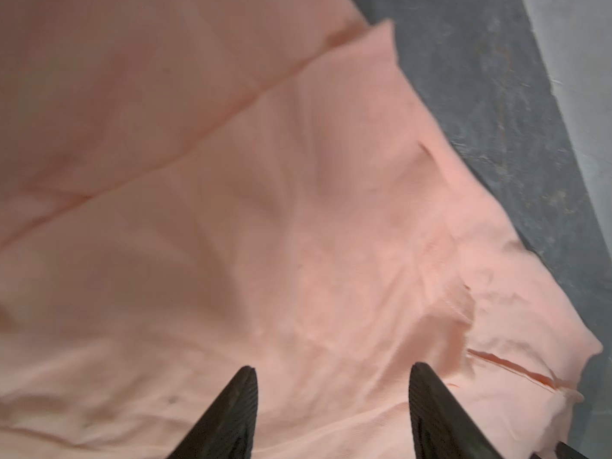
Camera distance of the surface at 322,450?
0.16 m
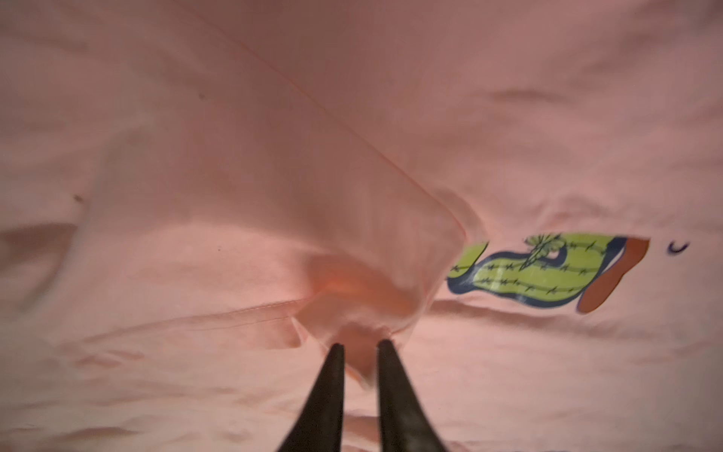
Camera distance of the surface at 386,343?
0.08 m
